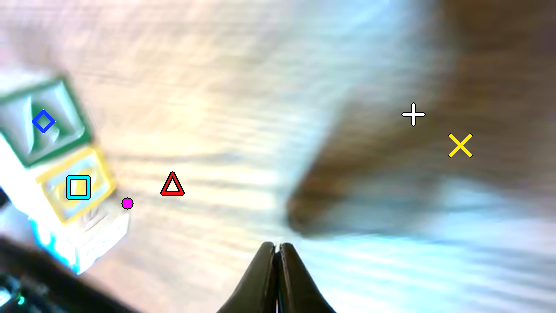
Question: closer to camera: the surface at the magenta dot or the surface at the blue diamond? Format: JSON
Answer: {"result": "surface at the blue diamond"}

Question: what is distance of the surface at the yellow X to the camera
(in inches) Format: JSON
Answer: {"result_in": 2.4}

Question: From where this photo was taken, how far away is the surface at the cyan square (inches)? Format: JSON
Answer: {"result_in": 5.0}

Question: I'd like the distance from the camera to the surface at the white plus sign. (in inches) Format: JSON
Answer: {"result_in": 2.5}

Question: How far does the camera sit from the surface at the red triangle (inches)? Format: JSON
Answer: {"result_in": 4.7}

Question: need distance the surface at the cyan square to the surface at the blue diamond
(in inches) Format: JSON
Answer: {"result_in": 1.3}

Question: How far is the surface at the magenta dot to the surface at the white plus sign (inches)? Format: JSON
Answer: {"result_in": 5.7}

